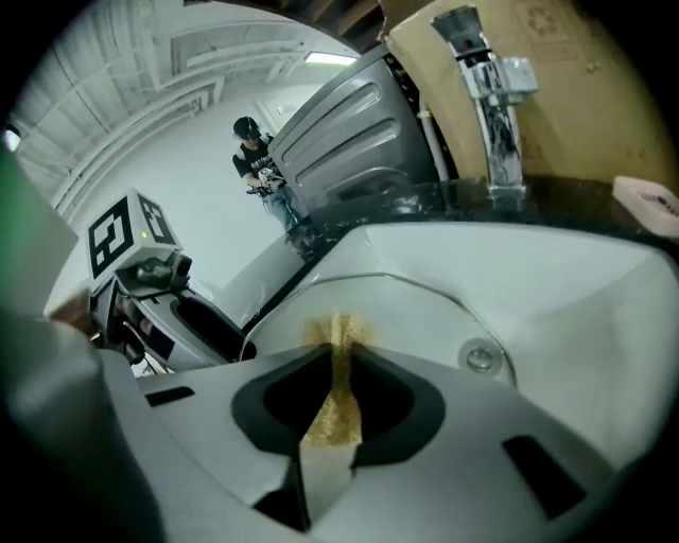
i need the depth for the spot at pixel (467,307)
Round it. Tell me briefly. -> Close to 20 cm.
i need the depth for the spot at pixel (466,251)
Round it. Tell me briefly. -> Close to 17 cm.
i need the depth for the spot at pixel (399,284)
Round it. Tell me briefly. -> Close to 26 cm.
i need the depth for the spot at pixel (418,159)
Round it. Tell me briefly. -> Close to 32 cm.
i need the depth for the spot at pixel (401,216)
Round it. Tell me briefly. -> Close to 20 cm.
